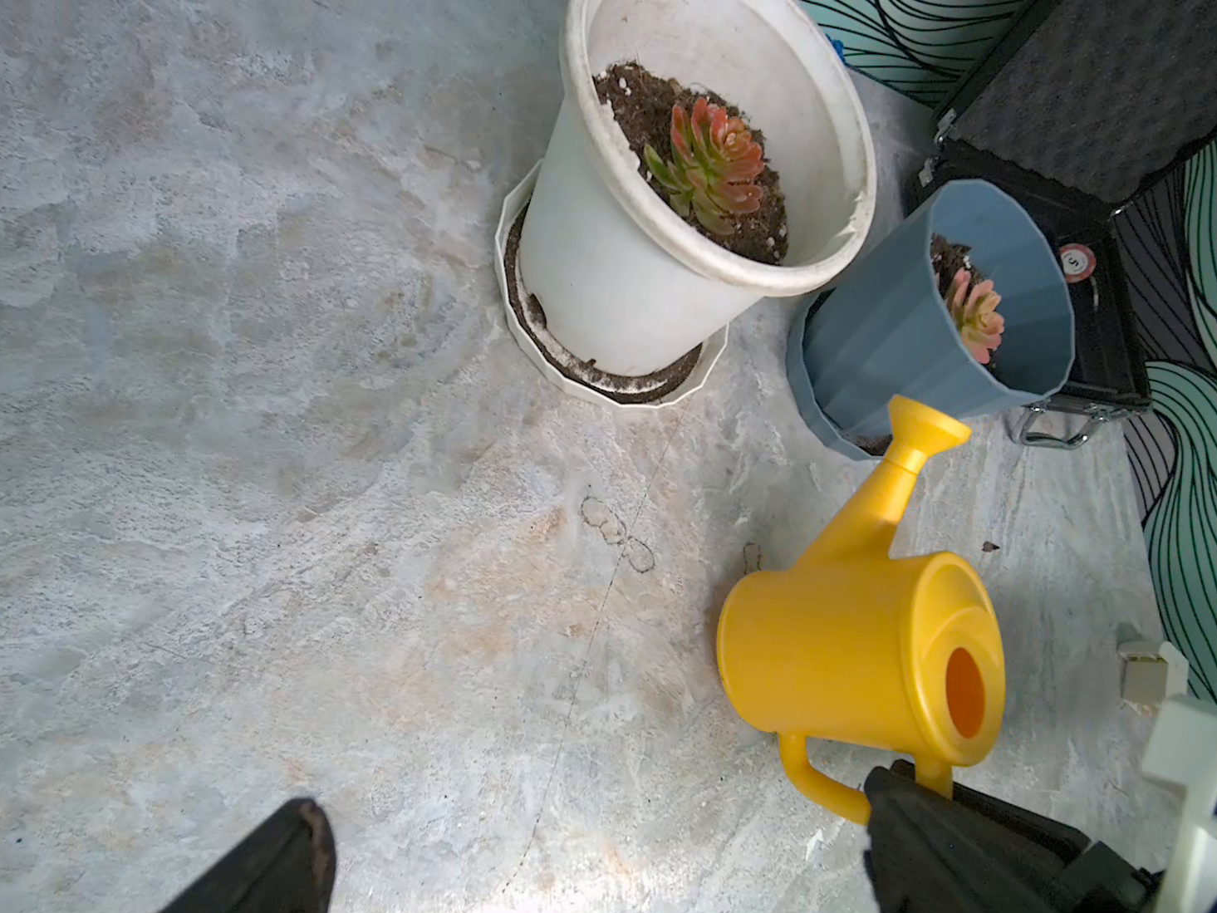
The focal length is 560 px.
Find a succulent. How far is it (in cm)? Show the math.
Pixel: (718, 157)
Edges: (671, 140), (760, 202)
Size in pixels = √((760 - 671)² + (202 - 140)²) = 108 px
Physical size ≈ 5.4 cm
Depth = focal length × physical size / size in pixels = 560 × 5.4 / 108 = 28.0 cm
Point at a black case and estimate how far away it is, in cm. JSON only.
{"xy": [1106, 88], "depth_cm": 49.3}
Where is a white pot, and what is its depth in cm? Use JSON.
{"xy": [635, 285], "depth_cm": 26.7}
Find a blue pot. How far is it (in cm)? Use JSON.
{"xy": [879, 344], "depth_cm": 35.9}
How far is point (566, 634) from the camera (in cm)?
32.5
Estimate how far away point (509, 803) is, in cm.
29.6
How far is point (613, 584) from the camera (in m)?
0.342
